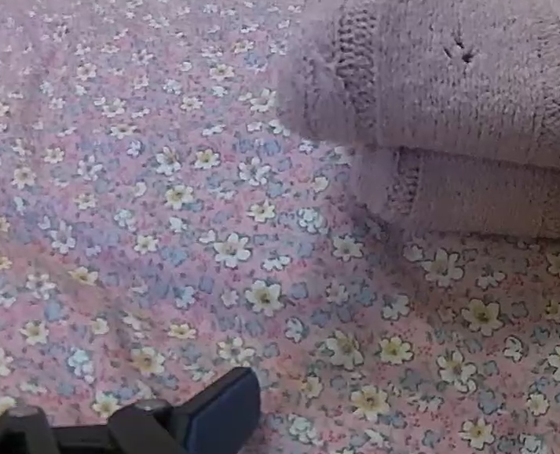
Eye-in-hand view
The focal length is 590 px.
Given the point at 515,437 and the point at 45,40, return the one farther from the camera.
the point at 45,40

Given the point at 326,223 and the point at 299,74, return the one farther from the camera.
the point at 326,223

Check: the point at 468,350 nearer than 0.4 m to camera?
yep

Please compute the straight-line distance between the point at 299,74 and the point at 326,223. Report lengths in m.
0.063 m

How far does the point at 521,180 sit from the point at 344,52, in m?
0.061 m

